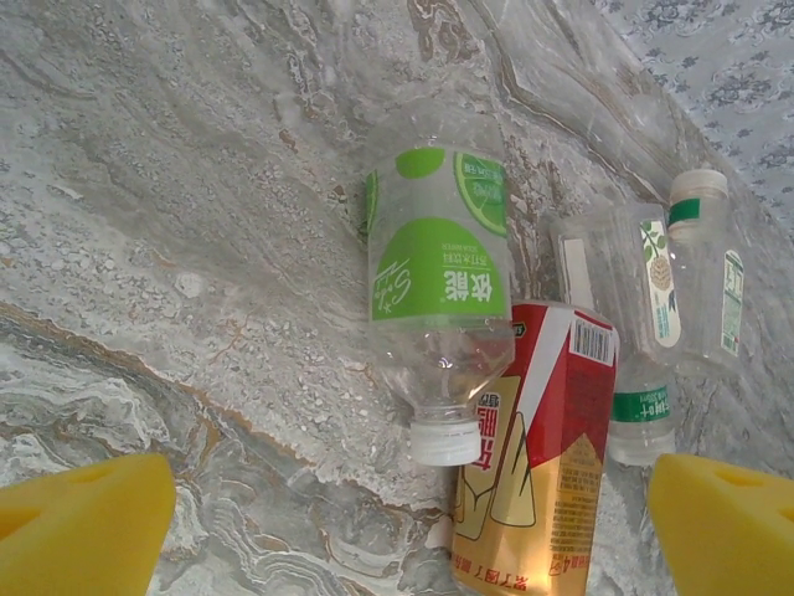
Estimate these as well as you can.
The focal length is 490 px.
Q1. In the camera frame (x right, y down, z forward), what are the coordinates of the white-labelled bottle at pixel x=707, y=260 if the origin is placed at the point where the gripper's fingertips meet? Use cm.
A1. [22.1, -6.3, 26.0]

Q2. quick one: x, y, z of the green-and-white label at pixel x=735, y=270 from the camera in cm? axes x right, y down, z forward.
A2. [24.4, -2.1, 35.3]

